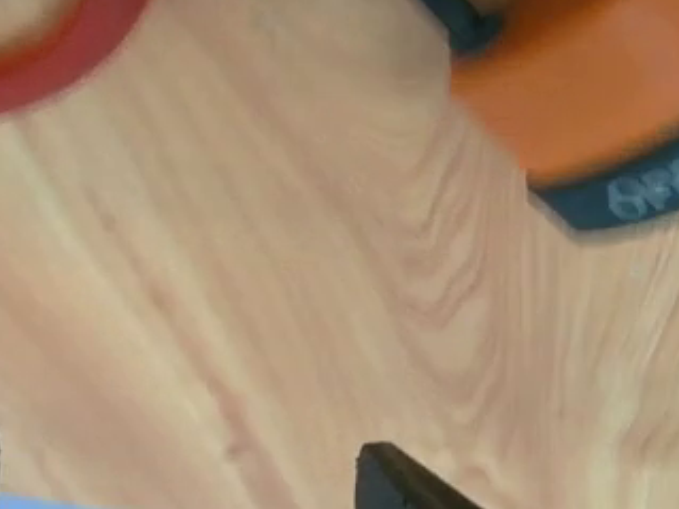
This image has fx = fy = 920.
The distance from the camera to the spot at (18, 456) is 44.0cm.
The camera is separated from the spot at (418, 326) by 26.1cm.
When the spot at (181, 56) and the spot at (663, 5) are compared by camera distance, the farther is the spot at (181, 56).
Relative to the camera, the spot at (405, 173) sits at a depth of 20.9cm.
The z-distance from the camera to the spot at (171, 339) is 29.8cm.
The distance between the lens and the spot at (573, 226) is 17.1cm.
